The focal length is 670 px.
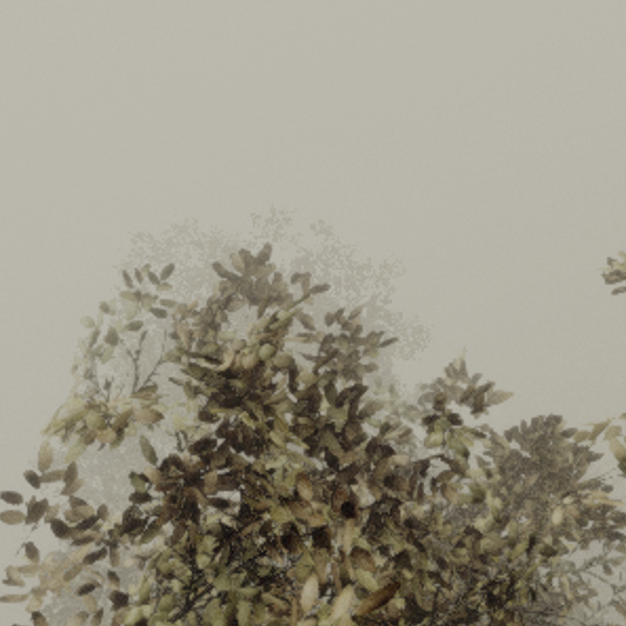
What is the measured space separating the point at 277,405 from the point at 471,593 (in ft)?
5.20

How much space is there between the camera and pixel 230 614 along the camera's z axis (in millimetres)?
3205

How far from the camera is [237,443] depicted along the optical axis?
3433 mm

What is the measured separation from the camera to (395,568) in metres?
3.84

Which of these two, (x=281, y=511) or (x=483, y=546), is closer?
(x=281, y=511)

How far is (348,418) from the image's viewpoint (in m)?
3.75

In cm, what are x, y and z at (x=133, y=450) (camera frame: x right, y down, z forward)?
(-474, 370, 1732)

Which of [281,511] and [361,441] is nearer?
[281,511]

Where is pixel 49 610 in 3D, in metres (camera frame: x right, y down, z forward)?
(-5.58, 6.33, 13.82)

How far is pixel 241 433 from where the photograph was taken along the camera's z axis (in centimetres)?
346

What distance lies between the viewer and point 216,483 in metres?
3.31

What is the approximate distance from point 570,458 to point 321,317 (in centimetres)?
1324

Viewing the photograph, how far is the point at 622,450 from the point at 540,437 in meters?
2.73

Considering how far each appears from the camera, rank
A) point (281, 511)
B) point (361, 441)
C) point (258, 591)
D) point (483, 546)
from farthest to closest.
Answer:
point (483, 546) → point (361, 441) → point (258, 591) → point (281, 511)

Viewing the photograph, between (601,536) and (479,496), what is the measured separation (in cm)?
256

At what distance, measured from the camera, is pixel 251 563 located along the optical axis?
10.7 ft

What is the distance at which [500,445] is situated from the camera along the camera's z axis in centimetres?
655

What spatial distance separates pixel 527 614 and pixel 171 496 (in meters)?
4.14

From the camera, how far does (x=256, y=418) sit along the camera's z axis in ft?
10.6

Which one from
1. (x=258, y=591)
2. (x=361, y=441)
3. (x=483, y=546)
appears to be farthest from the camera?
(x=483, y=546)
